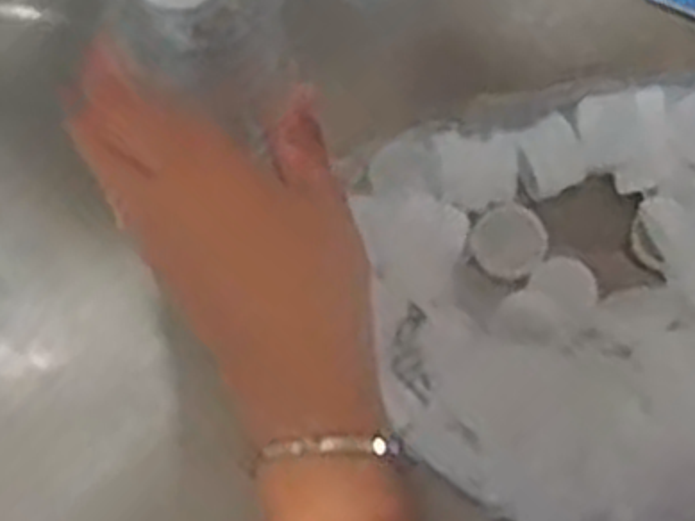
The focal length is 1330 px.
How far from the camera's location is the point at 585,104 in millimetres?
561

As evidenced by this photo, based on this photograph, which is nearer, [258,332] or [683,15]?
[258,332]

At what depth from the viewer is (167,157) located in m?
0.455

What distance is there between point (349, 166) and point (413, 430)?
117 millimetres

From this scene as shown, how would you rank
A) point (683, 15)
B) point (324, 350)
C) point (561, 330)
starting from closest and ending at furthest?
point (324, 350), point (561, 330), point (683, 15)

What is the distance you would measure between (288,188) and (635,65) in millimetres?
206

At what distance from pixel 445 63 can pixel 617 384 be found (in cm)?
16.5

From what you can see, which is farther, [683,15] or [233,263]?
[683,15]

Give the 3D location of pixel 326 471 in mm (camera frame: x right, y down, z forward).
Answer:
(-6, 66, 426)

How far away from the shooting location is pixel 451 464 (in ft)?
1.765

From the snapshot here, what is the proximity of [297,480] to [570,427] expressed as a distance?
0.139 m

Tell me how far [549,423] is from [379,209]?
114 mm

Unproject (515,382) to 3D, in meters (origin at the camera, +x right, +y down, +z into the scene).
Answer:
(0.067, 0.048, 0.531)

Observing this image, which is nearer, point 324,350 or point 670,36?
point 324,350

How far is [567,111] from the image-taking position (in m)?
0.563

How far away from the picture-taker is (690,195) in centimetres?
54.5

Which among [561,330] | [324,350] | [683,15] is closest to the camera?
[324,350]

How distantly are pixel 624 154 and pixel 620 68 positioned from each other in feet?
0.173

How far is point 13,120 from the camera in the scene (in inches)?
24.43

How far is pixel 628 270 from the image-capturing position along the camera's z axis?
0.565 meters

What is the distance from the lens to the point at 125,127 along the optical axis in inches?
17.86

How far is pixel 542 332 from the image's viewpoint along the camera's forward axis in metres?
0.542

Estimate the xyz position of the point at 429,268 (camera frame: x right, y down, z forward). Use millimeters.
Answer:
(34, 3, 552)
